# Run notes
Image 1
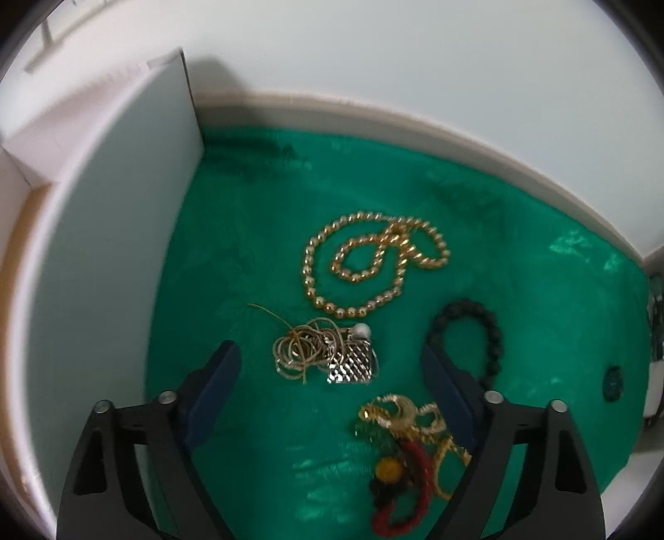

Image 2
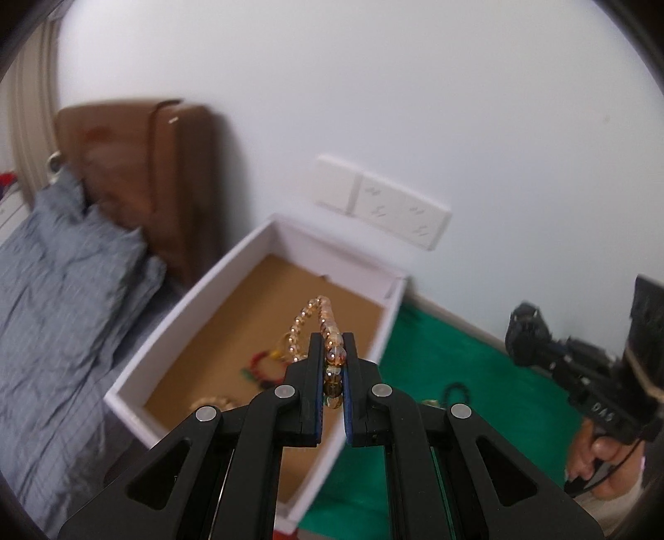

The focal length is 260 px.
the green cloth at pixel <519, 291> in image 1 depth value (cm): 18
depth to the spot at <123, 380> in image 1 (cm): 10
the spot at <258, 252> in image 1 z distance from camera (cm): 16
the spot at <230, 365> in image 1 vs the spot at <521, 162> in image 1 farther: spot at <521, 162> in image 1
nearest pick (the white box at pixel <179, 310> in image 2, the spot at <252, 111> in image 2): white box at pixel <179, 310> in image 2
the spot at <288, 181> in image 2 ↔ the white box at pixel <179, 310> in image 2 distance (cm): 33
